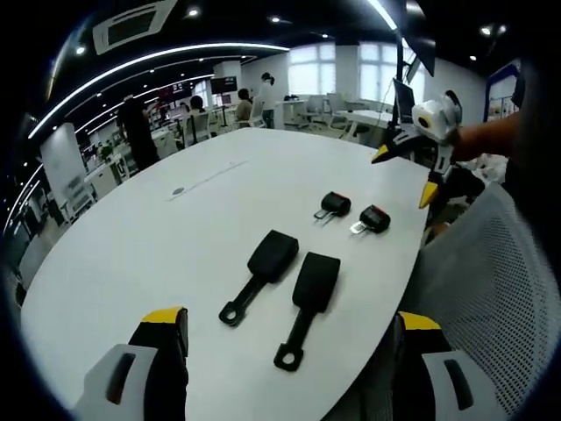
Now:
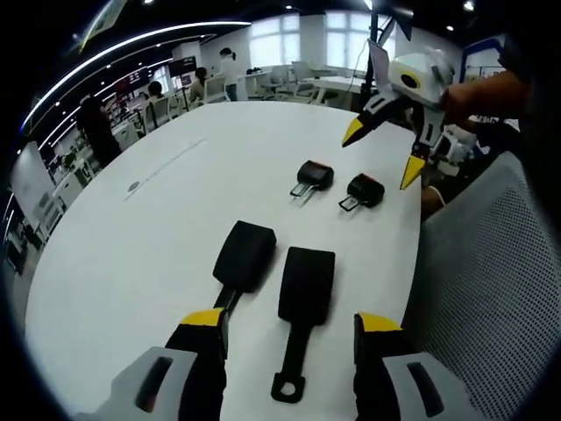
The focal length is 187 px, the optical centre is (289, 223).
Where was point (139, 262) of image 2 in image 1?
[182, 251]
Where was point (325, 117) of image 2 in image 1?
[350, 153]
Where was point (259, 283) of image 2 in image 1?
[281, 277]
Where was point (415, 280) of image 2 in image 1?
[409, 293]
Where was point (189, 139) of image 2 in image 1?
[231, 159]
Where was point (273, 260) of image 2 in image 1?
[295, 262]
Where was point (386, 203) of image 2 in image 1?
[390, 231]
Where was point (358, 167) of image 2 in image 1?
[370, 199]
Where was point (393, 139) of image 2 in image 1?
[409, 175]
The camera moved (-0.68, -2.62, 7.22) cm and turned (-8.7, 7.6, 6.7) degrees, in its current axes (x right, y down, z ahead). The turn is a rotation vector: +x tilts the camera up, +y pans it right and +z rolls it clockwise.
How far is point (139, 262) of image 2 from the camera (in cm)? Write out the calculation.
Same point in image 1: (182, 251)
Lens distortion: too large to triangulate
Estimated depth ≈ 21.8 cm
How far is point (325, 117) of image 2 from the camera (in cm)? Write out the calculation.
Same point in image 1: (350, 153)
Lens distortion: too large to triangulate
Estimated depth ≈ 54.5 cm
